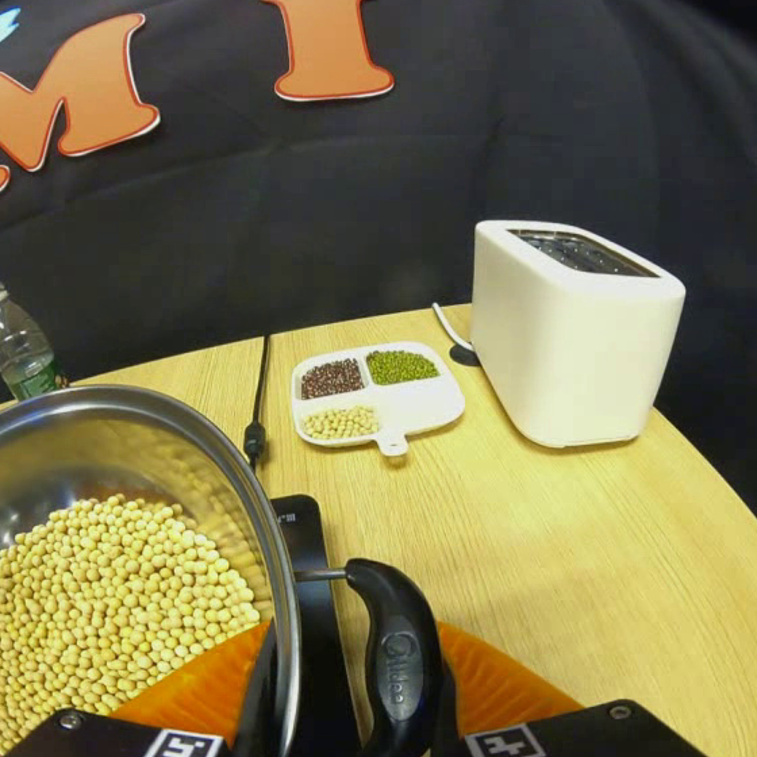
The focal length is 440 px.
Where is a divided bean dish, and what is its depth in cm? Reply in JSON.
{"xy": [376, 394], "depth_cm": 38.7}
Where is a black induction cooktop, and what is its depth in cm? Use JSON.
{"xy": [308, 549], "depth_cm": 22.1}
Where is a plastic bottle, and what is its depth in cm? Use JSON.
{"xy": [18, 344], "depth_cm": 33.3}
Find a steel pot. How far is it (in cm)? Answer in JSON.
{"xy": [52, 454], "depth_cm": 20.5}
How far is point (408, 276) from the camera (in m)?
0.59
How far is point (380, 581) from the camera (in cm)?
13.3
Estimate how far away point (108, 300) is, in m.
0.55
